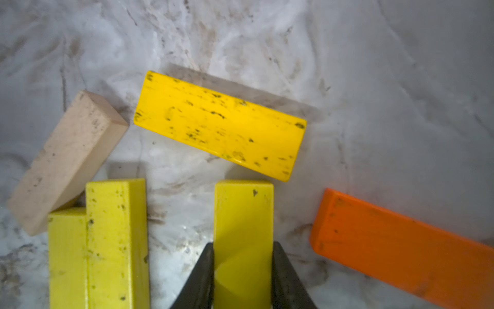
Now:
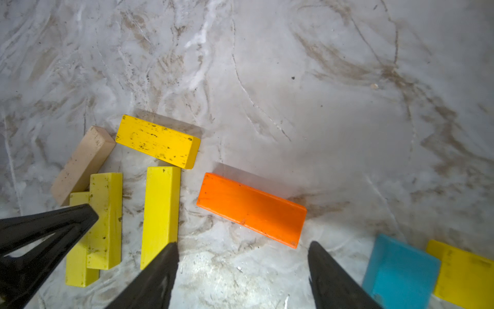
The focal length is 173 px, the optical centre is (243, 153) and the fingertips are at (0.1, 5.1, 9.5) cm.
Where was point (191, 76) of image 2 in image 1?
[280, 4]
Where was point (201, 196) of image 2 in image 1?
[327, 238]
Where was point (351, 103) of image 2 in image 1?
out of view
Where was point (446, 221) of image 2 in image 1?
out of view
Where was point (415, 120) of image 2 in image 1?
out of view
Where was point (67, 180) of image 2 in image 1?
[39, 191]
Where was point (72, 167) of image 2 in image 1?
[48, 168]
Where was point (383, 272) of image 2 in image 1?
out of view
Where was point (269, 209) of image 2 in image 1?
[478, 271]
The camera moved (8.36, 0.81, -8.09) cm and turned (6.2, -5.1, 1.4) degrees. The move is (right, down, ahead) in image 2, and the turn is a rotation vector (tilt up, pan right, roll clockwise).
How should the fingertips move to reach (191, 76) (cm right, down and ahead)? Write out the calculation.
Same point in image 1: (280, 4)
Lens distortion: small
Without the rotation = (280, 4) rotated by (-6.2, 5.1, -1.4) degrees = (289, 30)
Disparity in x = 289 - 191 = 98 px
Pixels from centre = 289 - 243 = 46 px
Depth = (focal length * move right - pixels from centre * move ahead) / disparity = (173 * 8.36 - 46 * (-8.09)) / 98 = (1446.28 - (-372.14)) / 98 = 1818.42 / 98 = 18.6 cm
Right of the camera ≈ -5.5 cm
Down from the camera ≈ -7.7 cm
Offset = (right, down, depth) - fingertips = (-5.5, -7.7, 18.6) - (0.1, 5.1, 9.5) = (-5.6, -12.8, 9.1) cm
Would closing now pinch that exact spot? no
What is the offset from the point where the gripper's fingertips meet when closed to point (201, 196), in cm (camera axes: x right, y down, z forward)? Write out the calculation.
Same point in image 1: (327, 238)
Lens distortion: small
Without the rotation = (327, 238) rotated by (-6.2, 5.1, -1.4) degrees = (356, 265)
Disparity in x = 356 - 201 = 155 px
Pixels from centre = 356 - 243 = 113 px
Depth = (focal length * move right - pixels from centre * move ahead) / disparity = (173 * 8.36 - 113 * (-8.09)) / 155 = (1446.28 - (-914.17)) / 155 = 2360.45 / 155 = 15.2 cm
Right of the camera ≈ -3.6 cm
Down from the camera ≈ 3.5 cm
Offset = (right, down, depth) - fingertips = (-3.6, 3.5, 15.2) - (0.1, 5.1, 9.5) = (-3.7, -1.6, 5.7) cm
Would closing now pinch that exact spot? no
